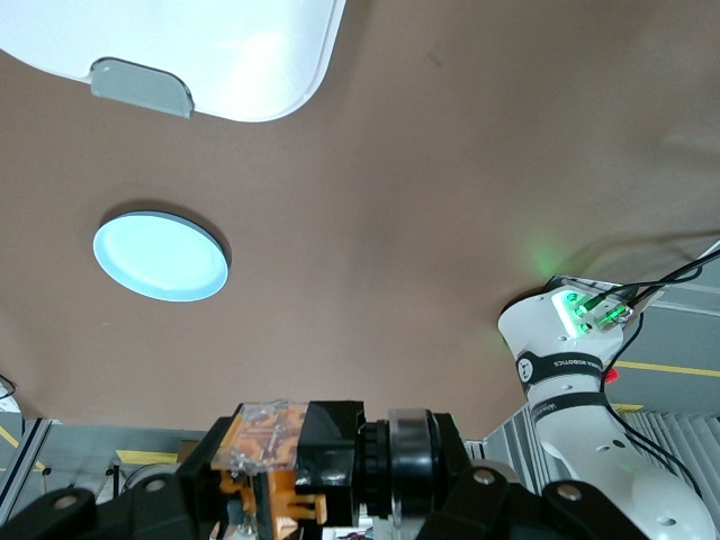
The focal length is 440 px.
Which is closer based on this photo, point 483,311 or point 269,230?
point 269,230

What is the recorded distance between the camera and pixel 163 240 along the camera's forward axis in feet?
2.048

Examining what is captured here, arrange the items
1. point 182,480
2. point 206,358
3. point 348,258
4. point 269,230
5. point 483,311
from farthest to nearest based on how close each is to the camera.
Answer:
point 206,358 > point 483,311 > point 348,258 > point 269,230 > point 182,480

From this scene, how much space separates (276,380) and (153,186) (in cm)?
54.1

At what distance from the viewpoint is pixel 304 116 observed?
1.598ft

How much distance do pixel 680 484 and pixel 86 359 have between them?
99.7cm

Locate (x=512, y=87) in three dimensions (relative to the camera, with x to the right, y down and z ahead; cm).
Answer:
(16.2, -19.9, 46.7)

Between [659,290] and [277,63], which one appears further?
[659,290]

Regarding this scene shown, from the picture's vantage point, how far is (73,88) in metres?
0.457

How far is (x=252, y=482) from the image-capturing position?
0.120 meters

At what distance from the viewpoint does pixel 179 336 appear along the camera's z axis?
0.821 metres

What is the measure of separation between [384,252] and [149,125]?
1.147 ft

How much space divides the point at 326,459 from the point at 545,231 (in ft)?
1.931

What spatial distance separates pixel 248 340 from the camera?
2.732 feet

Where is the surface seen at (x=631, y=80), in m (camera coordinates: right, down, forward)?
(0.289, -0.206, 0.463)

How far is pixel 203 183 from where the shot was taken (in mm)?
554

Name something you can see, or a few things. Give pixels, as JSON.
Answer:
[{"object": "orange-and-clear block", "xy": [267, 443]}]

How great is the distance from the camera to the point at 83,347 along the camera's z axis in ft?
2.760
